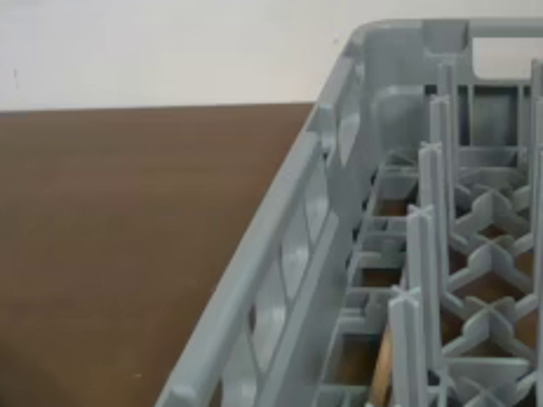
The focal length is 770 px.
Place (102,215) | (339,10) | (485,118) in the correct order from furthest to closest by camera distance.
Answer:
(339,10) > (102,215) > (485,118)

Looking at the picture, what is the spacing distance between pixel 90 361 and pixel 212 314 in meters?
0.17

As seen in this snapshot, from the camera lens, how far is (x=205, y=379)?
222 millimetres

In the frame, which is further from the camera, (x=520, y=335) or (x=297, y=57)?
(x=297, y=57)

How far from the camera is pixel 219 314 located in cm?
24.4

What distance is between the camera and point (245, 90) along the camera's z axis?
0.64 m

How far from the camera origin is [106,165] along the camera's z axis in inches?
22.90

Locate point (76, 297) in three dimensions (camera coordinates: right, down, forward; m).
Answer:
(-0.102, 0.051, 0.445)

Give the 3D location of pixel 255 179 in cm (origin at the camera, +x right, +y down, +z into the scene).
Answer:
(-0.9, -1.6, 53.3)

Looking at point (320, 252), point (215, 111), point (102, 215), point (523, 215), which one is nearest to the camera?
point (320, 252)

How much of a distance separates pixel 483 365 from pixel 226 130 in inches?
13.32

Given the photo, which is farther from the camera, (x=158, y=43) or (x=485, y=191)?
(x=158, y=43)

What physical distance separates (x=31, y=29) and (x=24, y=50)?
0.066 ft

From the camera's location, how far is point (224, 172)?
0.55 meters

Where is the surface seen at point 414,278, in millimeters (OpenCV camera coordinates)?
(57, 30, 300)

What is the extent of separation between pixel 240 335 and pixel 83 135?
41.8 centimetres

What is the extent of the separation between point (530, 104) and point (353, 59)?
4.82 inches

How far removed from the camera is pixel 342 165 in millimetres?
387

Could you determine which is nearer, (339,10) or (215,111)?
(339,10)

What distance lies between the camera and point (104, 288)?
1.468 ft

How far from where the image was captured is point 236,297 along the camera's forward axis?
25.2 centimetres

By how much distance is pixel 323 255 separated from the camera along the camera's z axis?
343 mm

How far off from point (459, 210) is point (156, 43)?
30.6cm
